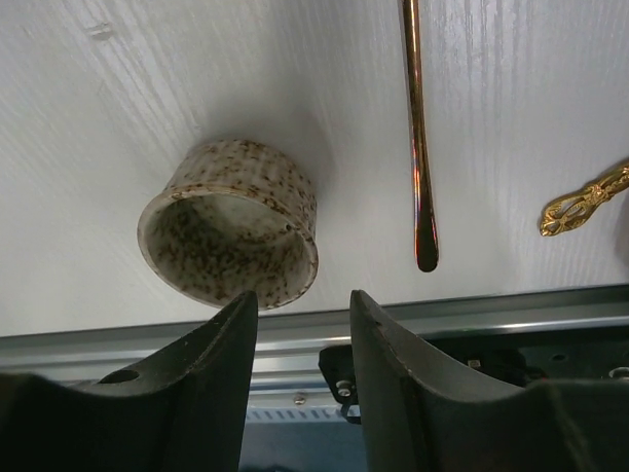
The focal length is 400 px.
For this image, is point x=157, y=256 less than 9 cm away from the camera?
No
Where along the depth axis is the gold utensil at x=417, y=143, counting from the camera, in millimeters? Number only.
159
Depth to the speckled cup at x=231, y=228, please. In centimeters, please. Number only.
19.8
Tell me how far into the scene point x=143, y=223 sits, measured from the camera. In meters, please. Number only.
0.150
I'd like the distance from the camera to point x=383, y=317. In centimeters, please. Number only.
11.2
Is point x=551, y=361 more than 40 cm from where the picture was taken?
No
